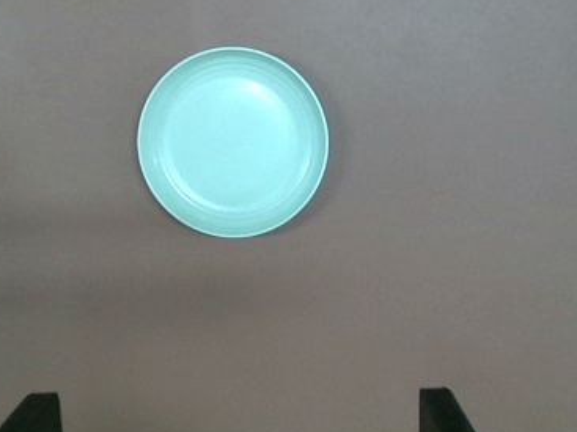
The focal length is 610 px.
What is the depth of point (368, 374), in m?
0.686
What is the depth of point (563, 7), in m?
0.630
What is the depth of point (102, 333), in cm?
68.2
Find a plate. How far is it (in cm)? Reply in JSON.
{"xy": [231, 124], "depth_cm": 64.2}
